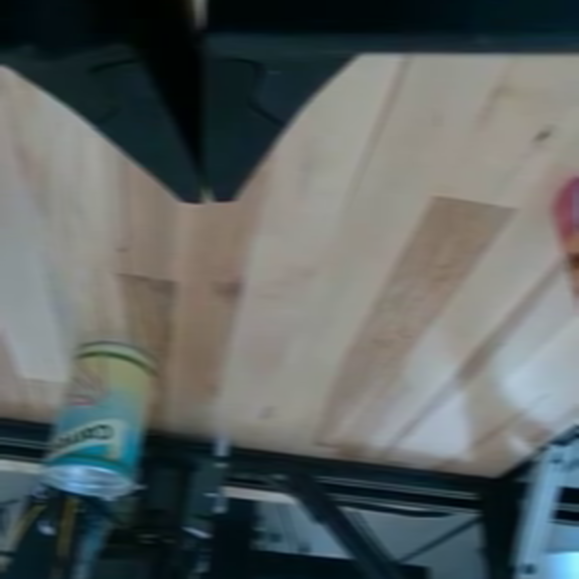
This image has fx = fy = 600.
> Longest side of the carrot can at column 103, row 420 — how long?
113 mm.
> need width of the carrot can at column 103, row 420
63 mm.
